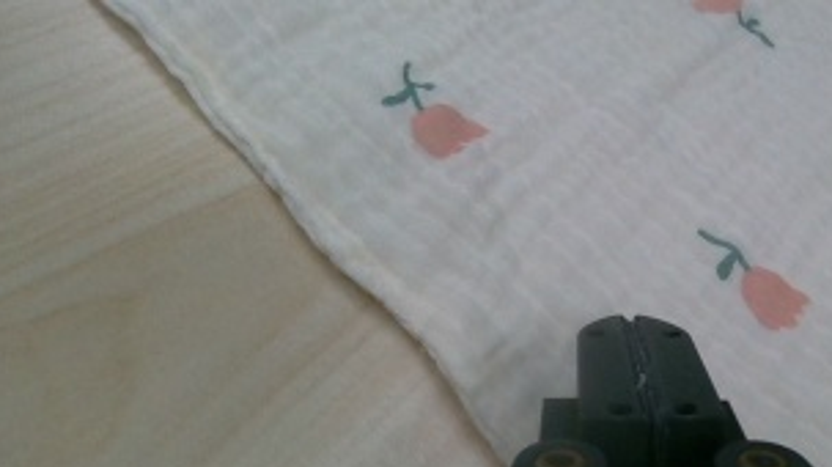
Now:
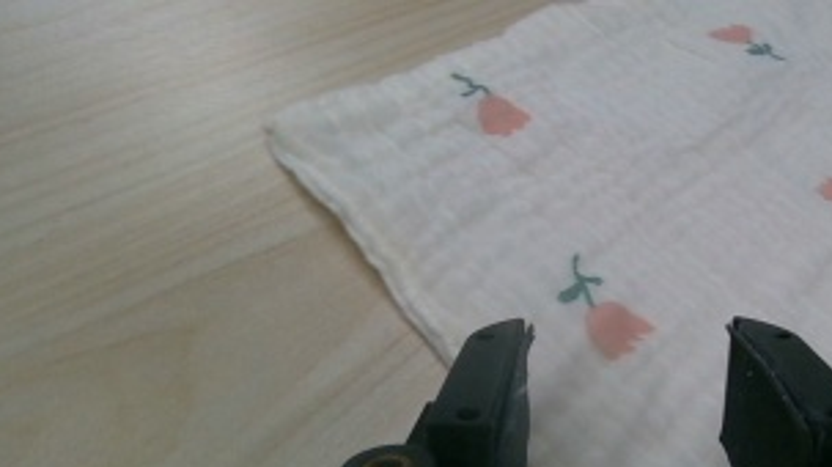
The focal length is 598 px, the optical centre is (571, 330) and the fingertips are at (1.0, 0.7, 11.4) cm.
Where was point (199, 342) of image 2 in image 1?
[138, 311]
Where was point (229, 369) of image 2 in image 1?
[176, 341]
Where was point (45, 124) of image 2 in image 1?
out of view
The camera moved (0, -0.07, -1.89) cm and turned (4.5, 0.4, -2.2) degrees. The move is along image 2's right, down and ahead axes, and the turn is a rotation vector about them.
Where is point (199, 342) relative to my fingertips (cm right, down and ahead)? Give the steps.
Match in image 1: (138, 311)
Lens distortion: small
Corrected for the turn = (138, 311) rotated by (-4.5, -0.4, 2.2) degrees = (132, 341)
Disparity in x = 132 - 199 = -67 px
Pixels from centre = 132 - 571 = -439 px
Depth = (focal length * move right - pixels from centre * move ahead) / disparity = (598 * 0 - (-439) * (-1.89)) / (-67) = (0 - 829.71) / (-67) = -829.71 / (-67) = 12.4 cm
Right of the camera = (x - centre x) * depth / focal length = (199 - 571) * 12.4 / 598 = -7.7 cm
Down from the camera = (y - centre y) * depth / focal length = (342 - 330) * 12.4 / 598 = 0.2 cm
From the fingertips = (right, down, depth) - fingertips = (-7.7, 0.2, 12.4) - (1.0, 0.7, 11.4) = (-8.7, -0.5, 1.0) cm
Between the fingers? no
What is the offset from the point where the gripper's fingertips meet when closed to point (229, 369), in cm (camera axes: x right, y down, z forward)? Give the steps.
Match in image 1: (176, 341)
Lens distortion: small
Corrected for the turn = (176, 341) rotated by (-4.5, -0.4, 2.2) degrees = (168, 373)
Disparity in x = 168 - 229 = -61 px
Pixels from centre = 168 - 571 = -403 px
Depth = (focal length * move right - pixels from centre * move ahead) / disparity = (598 * 0 - (-403) * (-1.89)) / (-61) = (0 - 761.67) / (-61) = -761.67 / (-61) = 12.5 cm
Right of the camera = (x - centre x) * depth / focal length = (229 - 571) * 12.5 / 598 = -7.1 cm
Down from the camera = (y - centre y) * depth / focal length = (369 - 330) * 12.5 / 598 = 0.8 cm
From the fingertips = (right, down, depth) - fingertips = (-7.1, 0.8, 12.5) - (1.0, 0.7, 11.4) = (-8.1, 0.1, 1.1) cm
Between the fingers? no
